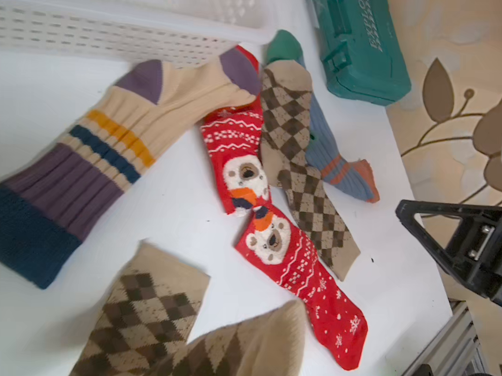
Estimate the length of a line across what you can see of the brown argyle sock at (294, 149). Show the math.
Physical size ≈ 27.1 cm
Edges: (270, 64), (328, 266)
Size in the image = √((328 − 270)² + (266 − 64)²) = 210 px
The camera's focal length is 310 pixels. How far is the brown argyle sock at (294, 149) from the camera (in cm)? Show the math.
Distance from the camera = focal length × physical size / size in the image = 310 × 27.1 / 210 = 40.0 cm
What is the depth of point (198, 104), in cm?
33.5
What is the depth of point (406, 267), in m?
0.545
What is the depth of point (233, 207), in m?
0.343
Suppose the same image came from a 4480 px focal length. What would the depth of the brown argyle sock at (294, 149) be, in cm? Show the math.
Distance from the camera = focal length × physical size / size in the image = 4480 × 27.1 / 210 = 578.1 cm
